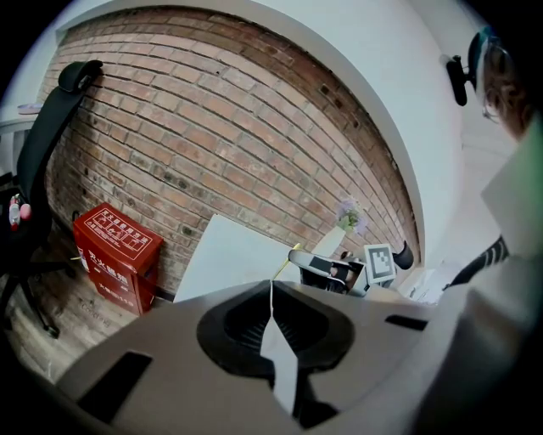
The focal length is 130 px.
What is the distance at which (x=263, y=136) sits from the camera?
395 mm

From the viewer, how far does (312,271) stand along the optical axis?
0.688 feet

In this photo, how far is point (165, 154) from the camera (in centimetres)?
34.9

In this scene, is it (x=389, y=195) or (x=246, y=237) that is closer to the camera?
(x=246, y=237)

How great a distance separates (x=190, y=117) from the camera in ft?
1.049

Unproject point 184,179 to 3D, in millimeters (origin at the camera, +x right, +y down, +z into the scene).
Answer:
(-312, -137, 401)

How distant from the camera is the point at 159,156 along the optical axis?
0.345 meters

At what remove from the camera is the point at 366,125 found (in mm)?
427

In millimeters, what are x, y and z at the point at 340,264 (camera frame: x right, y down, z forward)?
(121, 82, 200)

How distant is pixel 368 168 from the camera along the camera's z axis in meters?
0.521

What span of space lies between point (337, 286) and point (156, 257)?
68.6 cm

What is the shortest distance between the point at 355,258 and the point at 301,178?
14.38 inches

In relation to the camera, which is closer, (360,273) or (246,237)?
(360,273)

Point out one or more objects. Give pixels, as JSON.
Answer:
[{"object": "spoon", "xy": [284, 265]}]

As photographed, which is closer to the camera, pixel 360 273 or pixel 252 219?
pixel 360 273

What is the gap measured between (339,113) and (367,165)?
0.921 ft

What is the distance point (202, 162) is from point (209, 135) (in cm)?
9.6

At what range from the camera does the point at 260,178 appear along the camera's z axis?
0.455m
